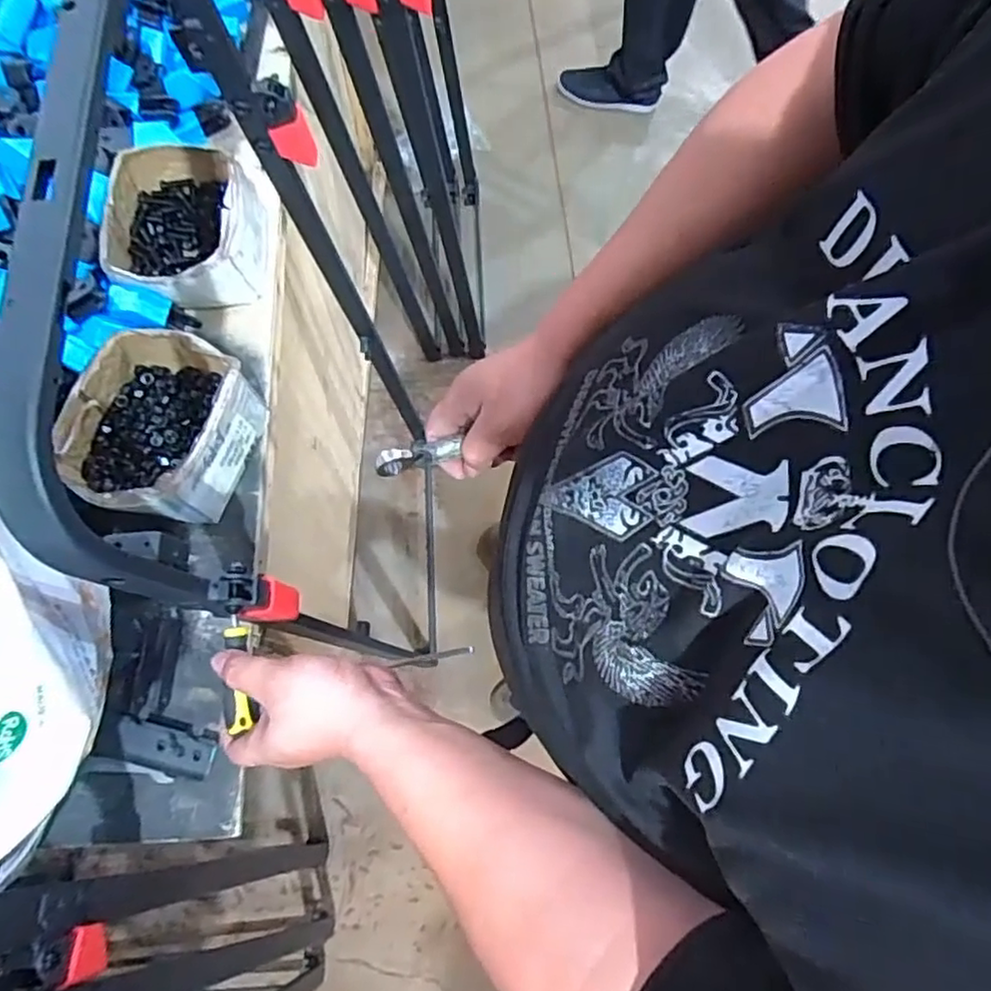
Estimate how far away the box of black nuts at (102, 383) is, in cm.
63.2
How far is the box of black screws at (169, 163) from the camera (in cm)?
70.8
